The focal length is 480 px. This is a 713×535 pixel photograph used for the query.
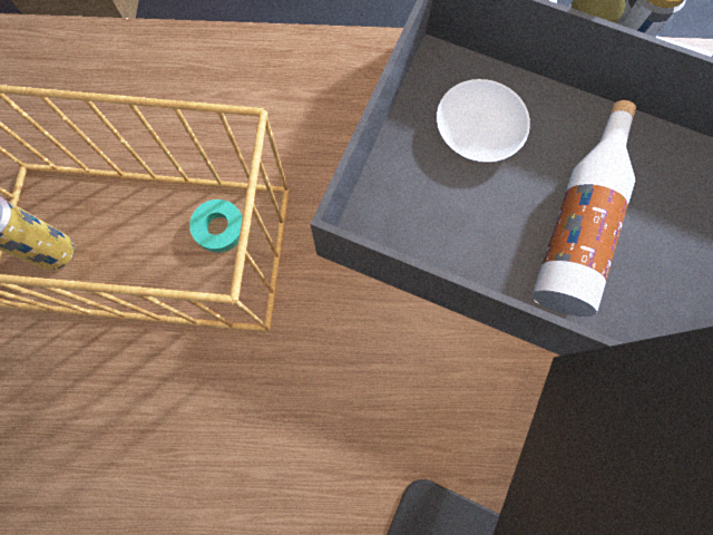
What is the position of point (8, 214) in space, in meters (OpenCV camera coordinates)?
(-0.376, -0.057, 0.513)

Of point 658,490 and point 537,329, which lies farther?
point 537,329

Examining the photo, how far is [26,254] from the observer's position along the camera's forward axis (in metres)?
0.565

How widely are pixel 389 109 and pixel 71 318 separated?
51.6 centimetres

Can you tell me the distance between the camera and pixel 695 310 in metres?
0.628

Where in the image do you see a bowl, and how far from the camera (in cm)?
(482, 120), 69.2 cm

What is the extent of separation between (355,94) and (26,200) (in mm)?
488

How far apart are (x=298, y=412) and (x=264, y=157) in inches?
13.97

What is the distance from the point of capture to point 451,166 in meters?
0.676

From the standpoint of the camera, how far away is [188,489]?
1.854 ft

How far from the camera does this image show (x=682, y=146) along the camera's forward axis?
0.692m

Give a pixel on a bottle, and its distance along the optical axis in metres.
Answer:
(589,223), 0.577 metres

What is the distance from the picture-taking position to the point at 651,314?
0.625 m

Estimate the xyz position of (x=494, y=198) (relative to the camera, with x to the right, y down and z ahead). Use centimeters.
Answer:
(19.2, -9.6, 66.4)

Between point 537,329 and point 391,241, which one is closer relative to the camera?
point 537,329

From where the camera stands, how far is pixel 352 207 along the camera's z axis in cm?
65.7

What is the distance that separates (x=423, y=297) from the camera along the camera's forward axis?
61.7cm

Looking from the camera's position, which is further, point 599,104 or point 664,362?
point 599,104

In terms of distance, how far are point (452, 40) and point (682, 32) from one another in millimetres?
1751
